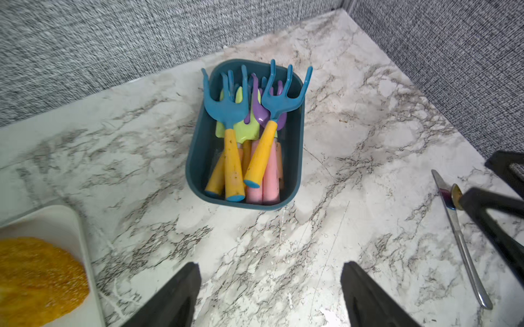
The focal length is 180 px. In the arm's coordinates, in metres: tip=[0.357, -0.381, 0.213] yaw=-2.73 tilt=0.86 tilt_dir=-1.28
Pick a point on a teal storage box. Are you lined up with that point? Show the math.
Teal storage box: at (206, 148)
Where the gripper would land if it went straight down: (250, 253)
Offset right in the image ≈ -0.076 m
Offset up in the image ≈ 0.146 m
Image right, in the arm's axes = (cos(yaw), sin(yaw)) = (cos(-2.73), sin(-2.73)) = (-0.916, -0.400)
Image up, in the arm's axes = (-sin(yaw), cos(yaw)) = (0.400, -0.916)
Move = offset right × image right + offset up × image up = -0.076 × (-0.916, -0.400) + 0.146 × (0.400, -0.916) = (0.128, -0.103) m
New position = tip + move = (0.357, -0.381) + (0.128, -0.103) = (0.485, -0.484) m
Distance to move = √(0.128² + (-0.103)²) = 0.164 m
Lined up (within 0.02 m)? 0.164 ≥ 0.02, so no
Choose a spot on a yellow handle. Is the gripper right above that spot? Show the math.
Yellow handle: at (255, 172)
Where the gripper would land if it went straight down: (250, 253)
Offset right in the image ≈ 0.000 m
Offset up in the image ≈ 0.096 m
Image right, in the arm's axes = (cos(yaw), sin(yaw)) = (cos(-2.73), sin(-2.73)) = (-0.916, -0.400)
Image up, in the arm's axes = (-sin(yaw), cos(yaw)) = (0.400, -0.916)
Move = offset right × image right + offset up × image up = 0.000 × (-0.916, -0.400) + 0.096 × (0.400, -0.916) = (0.038, -0.088) m
New position = tip + move = (0.357, -0.381) + (0.038, -0.088) = (0.395, -0.469) m
Distance to move = √(0.038² + (-0.088)²) = 0.096 m
Lined up (within 0.02 m)? 0.096 ≥ 0.02, so no
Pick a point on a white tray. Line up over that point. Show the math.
White tray: at (51, 224)
Where the gripper would land if it went straight down: (250, 253)
Offset right in the image ≈ -0.281 m
Offset up in the image ≈ 0.039 m
Image right, in the arm's axes = (cos(yaw), sin(yaw)) = (cos(-2.73), sin(-2.73)) = (-0.916, -0.400)
Image up, in the arm's axes = (-sin(yaw), cos(yaw)) = (0.400, -0.916)
Move = offset right × image right + offset up × image up = -0.281 × (-0.916, -0.400) + 0.039 × (0.400, -0.916) = (0.273, 0.077) m
New position = tip + move = (0.357, -0.381) + (0.273, 0.077) = (0.630, -0.304) m
Distance to move = √(0.273² + 0.077²) = 0.284 m
Lined up already (within 0.02 m)? 0.284 ≥ 0.02, so no
